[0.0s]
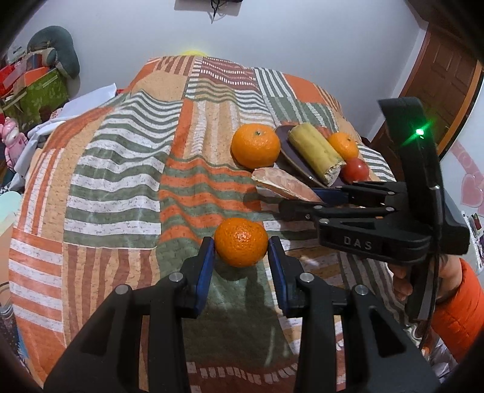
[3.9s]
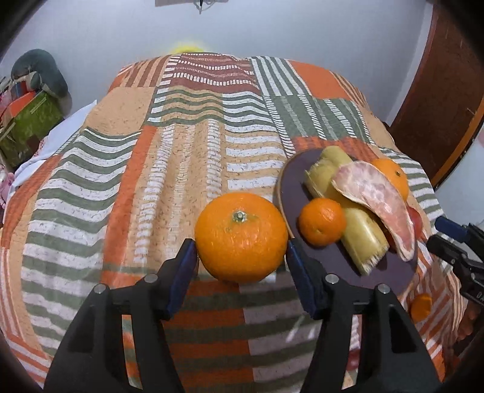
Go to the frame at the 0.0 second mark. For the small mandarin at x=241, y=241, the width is 0.033 m.
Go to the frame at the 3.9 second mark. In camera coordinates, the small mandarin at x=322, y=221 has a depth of 0.120 m.
